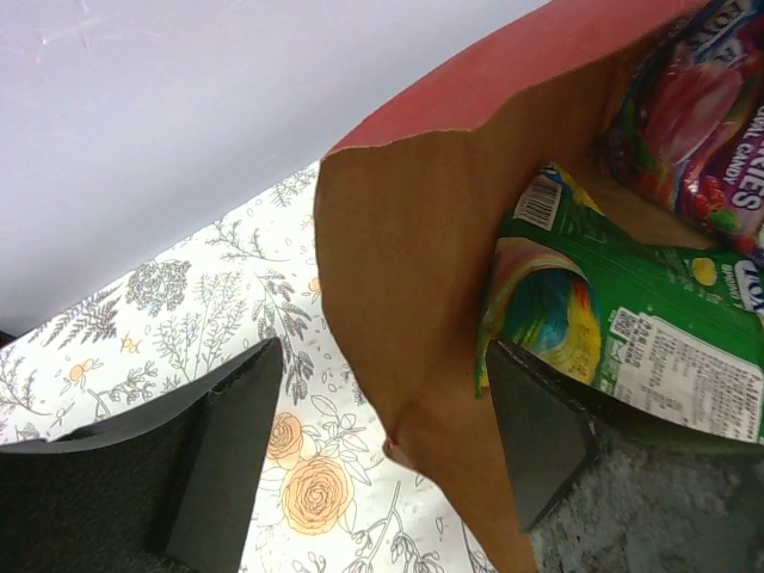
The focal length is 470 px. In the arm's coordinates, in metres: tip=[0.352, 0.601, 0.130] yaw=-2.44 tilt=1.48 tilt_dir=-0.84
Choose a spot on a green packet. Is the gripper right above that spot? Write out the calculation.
Green packet: pixel (651, 325)
Where the gripper would land: (447, 451)
Error right in the picture ≈ 0.100 m
Error up in the picture ≈ 0.035 m
Picture right, in the arm's axes = (cos(yaw), sin(yaw)) = (cos(-2.44), sin(-2.44)) = (-0.764, -0.645)
Picture up, in the arm's axes = (-sin(yaw), cos(yaw)) = (0.645, -0.764)
Move = error right × picture right + error up × picture up = 0.100 × (-0.764, -0.645) + 0.035 × (0.645, -0.764) = (-0.054, -0.091) m
Target = tip + move = (0.352, 0.601) + (-0.054, -0.091) = (0.298, 0.510) m
Length of the move = √((-0.054)² + (-0.091)²) = 0.106 m
Lined up (within 0.02 m)? 0.106 ≥ 0.02, so no
